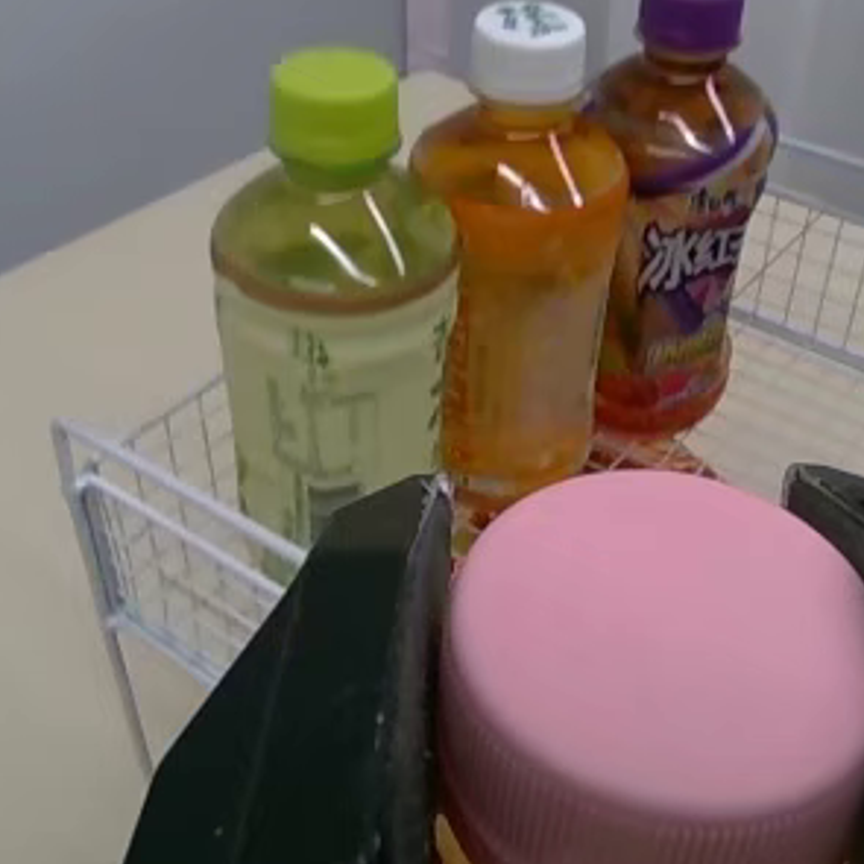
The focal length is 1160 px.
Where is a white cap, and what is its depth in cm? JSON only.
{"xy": [525, 39], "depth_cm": 26.9}
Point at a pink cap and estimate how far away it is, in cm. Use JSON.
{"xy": [669, 672], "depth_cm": 7.5}
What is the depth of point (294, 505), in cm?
29.5
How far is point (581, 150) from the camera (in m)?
0.290
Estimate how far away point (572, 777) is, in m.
0.070
